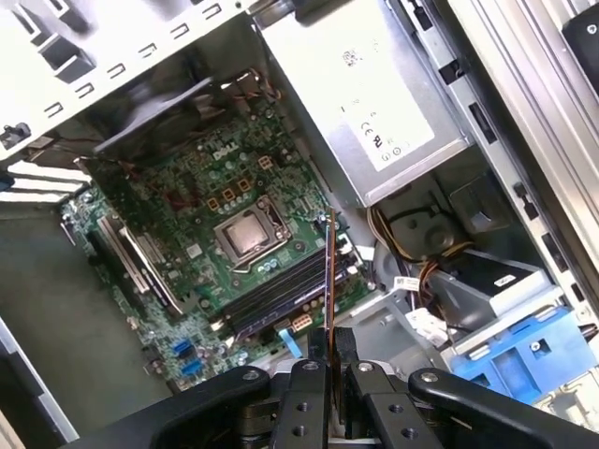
Need depth of point (132, 76) from the camera.
(1) 22 centimetres
(2) 5 centimetres
(3) 10 centimetres
(4) 2 centimetres

1

Point (52, 430) to point (31, 135), how far?
(1) 19 centimetres
(2) 9 centimetres
(3) 6 centimetres
(4) 13 centimetres

1

I'd like the distance from the camera to point (568, 220).
(1) 10 centimetres
(2) 22 centimetres

2

Based on this photo, what's the distance between point (298, 84) and point (568, 220)?
(1) 43 centimetres
(2) 28 centimetres
(3) 18 centimetres

3

Taking 40 centimetres as the threshold, is point (298, 84) beyond it from the camera?
(1) Yes
(2) No

2

For this image, determine the depth of point (569, 328).
(1) 23 centimetres
(2) 93 centimetres
(3) 189 centimetres
(4) 46 centimetres

1

